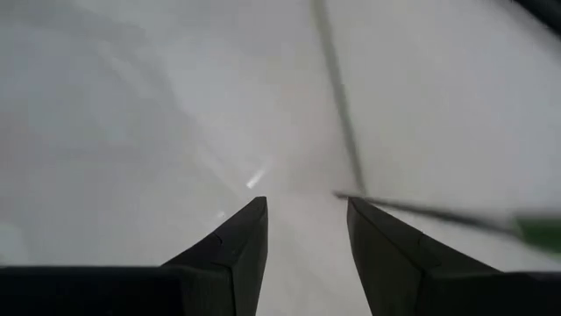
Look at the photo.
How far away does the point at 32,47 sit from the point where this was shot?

Approximately 33.8 cm.

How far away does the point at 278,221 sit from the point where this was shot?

Approximately 28.4 cm.

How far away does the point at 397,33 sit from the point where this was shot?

Approximately 25.9 cm.

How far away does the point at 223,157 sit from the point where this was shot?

Approximately 29.4 cm.

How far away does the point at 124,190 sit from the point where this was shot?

Approximately 31.7 cm.

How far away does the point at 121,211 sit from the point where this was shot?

Approximately 31.9 cm.

